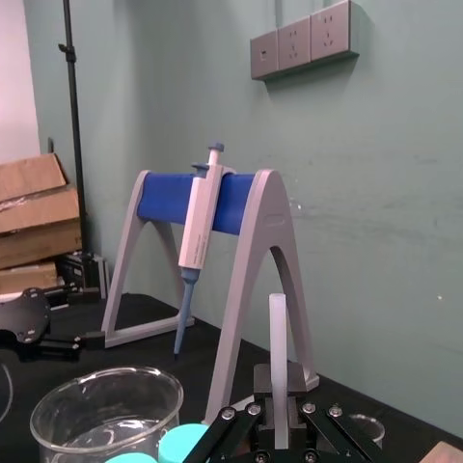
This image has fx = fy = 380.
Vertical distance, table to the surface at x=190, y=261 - 17.0 cm
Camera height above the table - 26.9 cm
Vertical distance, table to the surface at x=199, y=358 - 0.0 cm
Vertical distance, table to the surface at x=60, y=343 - 10.9 cm
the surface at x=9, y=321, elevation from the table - 12.8 cm
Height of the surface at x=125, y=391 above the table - 10.2 cm
